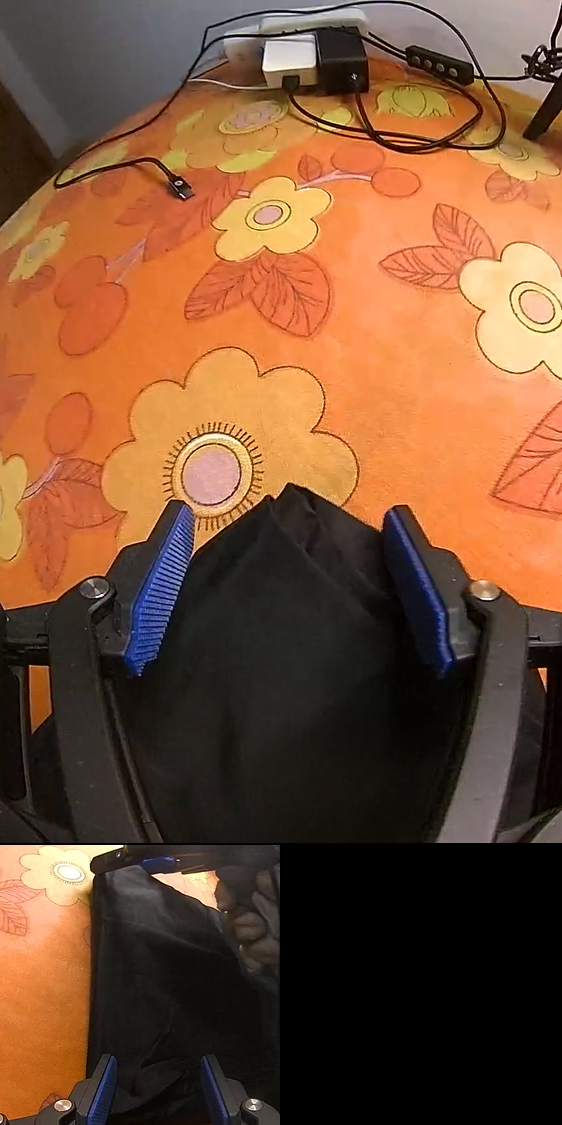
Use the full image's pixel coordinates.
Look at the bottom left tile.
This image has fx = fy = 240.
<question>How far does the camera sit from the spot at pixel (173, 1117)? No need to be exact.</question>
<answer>The camera is 5 inches from the spot at pixel (173, 1117).</answer>
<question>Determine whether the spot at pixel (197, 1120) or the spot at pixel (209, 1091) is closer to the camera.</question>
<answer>Closer: the spot at pixel (209, 1091)</answer>
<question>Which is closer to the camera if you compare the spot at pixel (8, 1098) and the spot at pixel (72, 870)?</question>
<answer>the spot at pixel (8, 1098)</answer>
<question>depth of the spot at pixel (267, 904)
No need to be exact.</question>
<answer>I'd say 6 inches.</answer>
